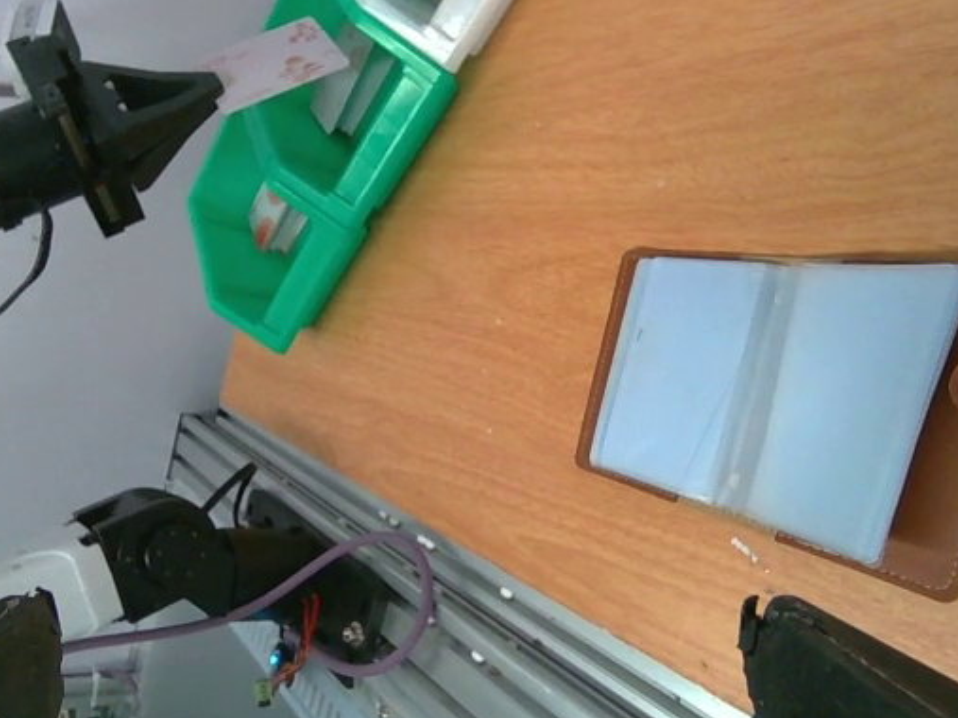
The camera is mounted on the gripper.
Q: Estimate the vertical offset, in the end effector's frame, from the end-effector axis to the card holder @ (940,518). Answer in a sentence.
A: For the arm to point straight at the card holder @ (940,518), its up/down shift in the gripper frame is 0.065m down.
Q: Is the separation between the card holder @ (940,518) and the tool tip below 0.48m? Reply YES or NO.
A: YES
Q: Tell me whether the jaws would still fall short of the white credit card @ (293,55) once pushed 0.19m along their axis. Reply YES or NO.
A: YES
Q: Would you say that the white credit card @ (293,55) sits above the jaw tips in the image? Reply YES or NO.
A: YES.
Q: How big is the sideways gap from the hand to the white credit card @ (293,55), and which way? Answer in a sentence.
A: The lateral offset of the white credit card @ (293,55) from the gripper fingertips is 0.067m to the left.
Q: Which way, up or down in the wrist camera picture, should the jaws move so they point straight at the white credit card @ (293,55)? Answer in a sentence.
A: The gripper, to aim squarely at the white credit card @ (293,55), must move in the image up.
